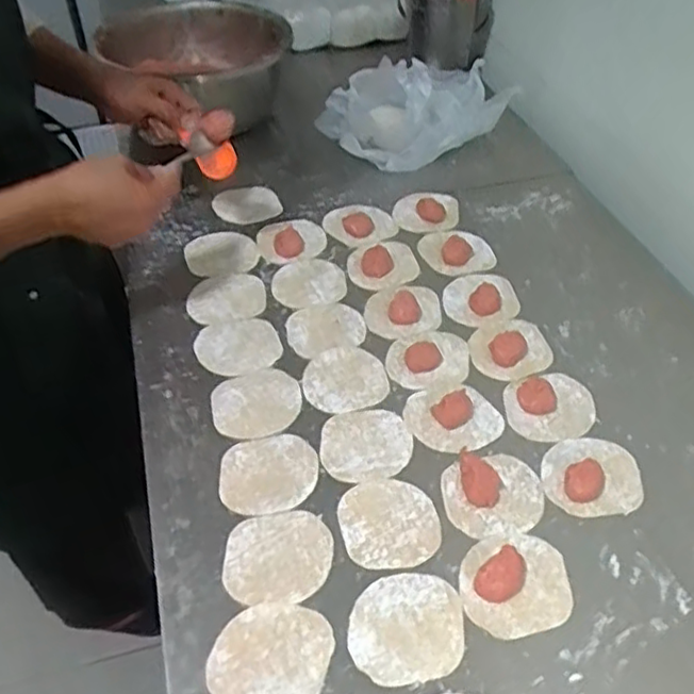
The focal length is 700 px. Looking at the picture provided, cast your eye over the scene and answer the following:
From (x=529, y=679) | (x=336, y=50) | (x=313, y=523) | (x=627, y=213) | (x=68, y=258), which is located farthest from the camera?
(x=336, y=50)

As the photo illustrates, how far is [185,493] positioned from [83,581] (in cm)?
76.9

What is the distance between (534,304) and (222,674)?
49.4cm

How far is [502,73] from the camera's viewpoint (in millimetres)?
1049

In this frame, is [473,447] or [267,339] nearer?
[473,447]

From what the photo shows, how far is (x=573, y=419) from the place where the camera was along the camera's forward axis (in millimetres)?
657

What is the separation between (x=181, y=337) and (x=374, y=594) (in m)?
0.351

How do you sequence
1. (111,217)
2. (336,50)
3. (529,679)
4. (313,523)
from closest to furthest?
(529,679), (313,523), (111,217), (336,50)

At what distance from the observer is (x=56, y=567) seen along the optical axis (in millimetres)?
1210

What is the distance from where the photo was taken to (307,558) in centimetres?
56.5

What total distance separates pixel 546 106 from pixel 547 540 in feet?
2.125

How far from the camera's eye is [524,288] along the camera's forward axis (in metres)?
0.797

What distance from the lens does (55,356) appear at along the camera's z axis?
909 mm

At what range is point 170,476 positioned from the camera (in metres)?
0.625

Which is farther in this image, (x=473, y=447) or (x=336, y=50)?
(x=336, y=50)

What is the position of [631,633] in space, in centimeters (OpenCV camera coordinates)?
(21.0, 21.2, 51.7)

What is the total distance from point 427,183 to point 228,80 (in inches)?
11.73

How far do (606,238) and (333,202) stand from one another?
0.342m

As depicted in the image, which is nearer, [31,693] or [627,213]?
[627,213]

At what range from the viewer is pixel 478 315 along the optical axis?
763 millimetres

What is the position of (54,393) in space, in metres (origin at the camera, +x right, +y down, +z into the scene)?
(-0.404, 0.064, 0.971)

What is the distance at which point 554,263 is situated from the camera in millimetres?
828

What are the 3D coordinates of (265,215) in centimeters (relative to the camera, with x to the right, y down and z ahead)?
(-10.9, -17.5, 93.6)
